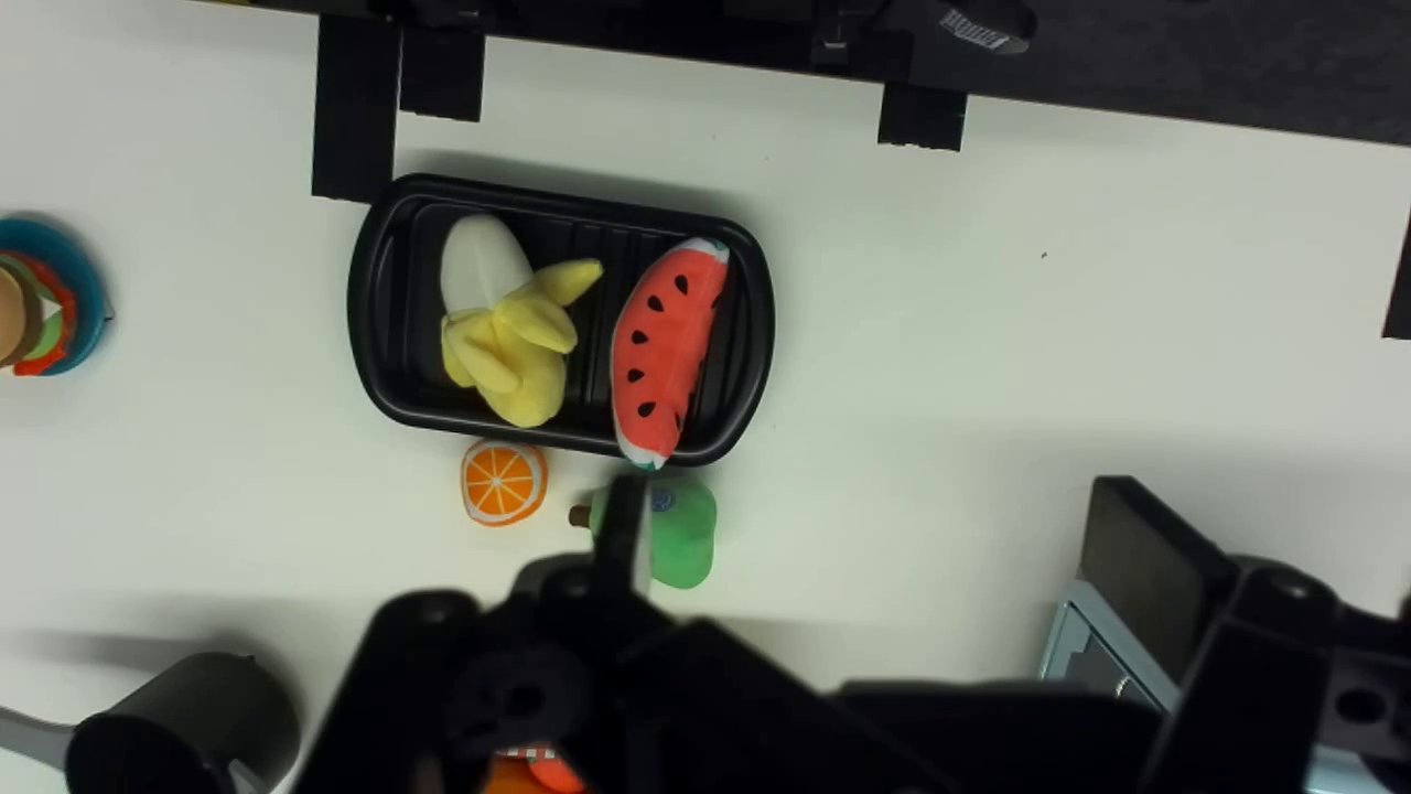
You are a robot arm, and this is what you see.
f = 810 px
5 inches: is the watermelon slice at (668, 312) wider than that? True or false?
False

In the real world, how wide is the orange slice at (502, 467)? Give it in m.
I'd say 0.052 meters.

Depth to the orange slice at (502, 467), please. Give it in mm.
Looks like 499 millimeters.

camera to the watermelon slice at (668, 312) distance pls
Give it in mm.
I'd say 463 millimeters.

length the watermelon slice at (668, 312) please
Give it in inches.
5.1 inches.

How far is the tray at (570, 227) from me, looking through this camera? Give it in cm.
Its depth is about 50.0 centimeters.

